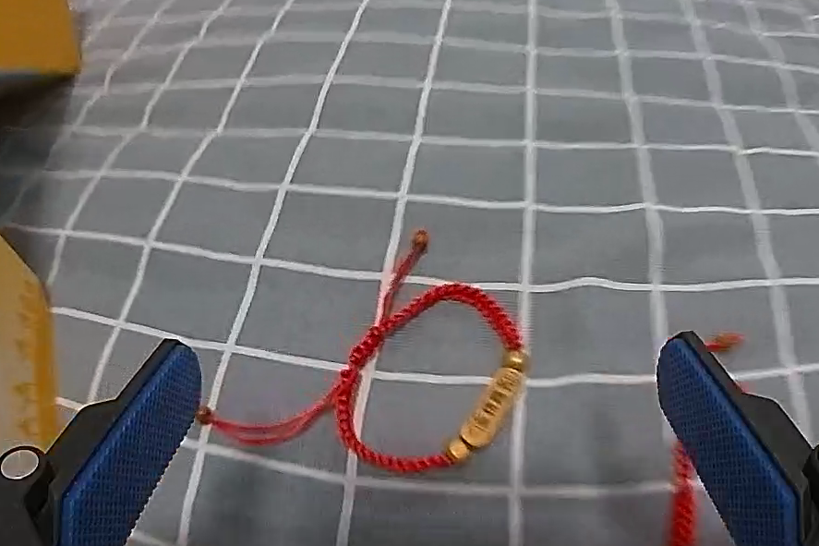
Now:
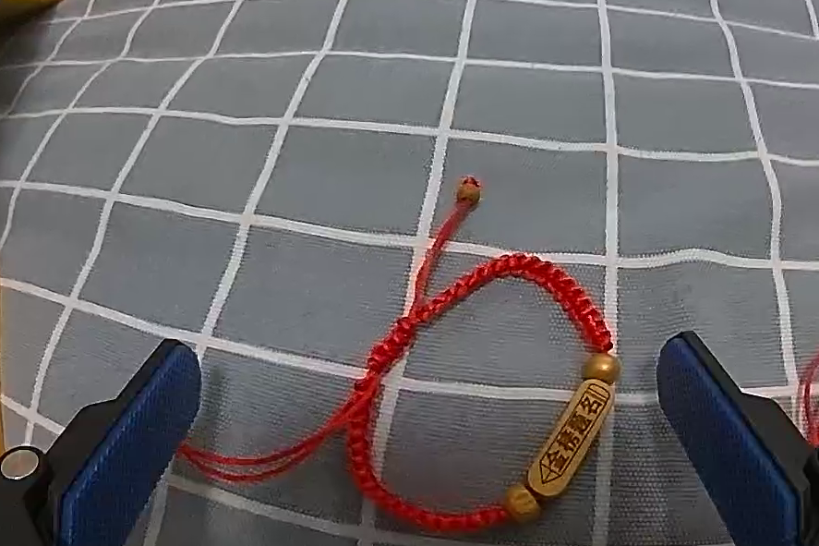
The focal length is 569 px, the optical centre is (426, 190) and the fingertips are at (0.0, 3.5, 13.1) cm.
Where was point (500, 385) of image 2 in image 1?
[442, 374]
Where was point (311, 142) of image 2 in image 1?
[303, 204]
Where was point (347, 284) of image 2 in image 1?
[333, 306]
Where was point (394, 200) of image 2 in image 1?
[367, 246]
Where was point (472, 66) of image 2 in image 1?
[426, 143]
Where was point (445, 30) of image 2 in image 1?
[406, 113]
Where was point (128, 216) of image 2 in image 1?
[163, 259]
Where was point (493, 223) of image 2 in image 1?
[438, 262]
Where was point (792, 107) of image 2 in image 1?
[684, 165]
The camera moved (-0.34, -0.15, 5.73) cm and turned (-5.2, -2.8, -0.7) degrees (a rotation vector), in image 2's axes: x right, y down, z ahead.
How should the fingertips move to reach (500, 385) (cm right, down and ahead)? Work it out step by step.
In image 1: (442, 374)
Lens distortion: small
With the camera's turn undone = (442, 374) rotated by (5.2, 2.8, 0.7) degrees = (467, 319)
Parallax in y = 319 - 385 = -66 px
Pixels from centre = 319 - 190 = 129 px
Depth = (focal length · move down - pixels from centre · move ahead) / parallax = (569 · (-0.15) - 129 · 5.73) / (-66) = (-85.35 - 739.17) / (-66) = -824.52 / (-66) = 12.5 cm
Right of the camera ≈ 1.7 cm
Down from the camera ≈ 4.5 cm
From the fingertips = (right, down, depth) - fingertips = (1.7, 4.5, 12.5) - (0.0, 3.5, 13.1) = (1.7, 1.0, -0.6) cm
Would closing now pinch that exact spot? yes
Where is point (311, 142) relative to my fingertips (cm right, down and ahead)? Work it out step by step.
In image 1: (303, 204)
Lens distortion: too large to triangulate
Depth by eye ≈ 17.0 cm
Right of the camera = (x - centre x) · depth / focal length = (311 - 426) · 17.0 / 569 = -3.4 cm
Down from the camera = (y - centre y) · depth / focal length = (142 - 190) · 17.0 / 569 = -1.4 cm
From the fingertips = (right, down, depth) - fingertips = (-3.4, -1.4, 17.0) - (0.0, 3.5, 13.1) = (-3.4, -4.9, 3.9) cm
Would closing now pinch that exact spot? no
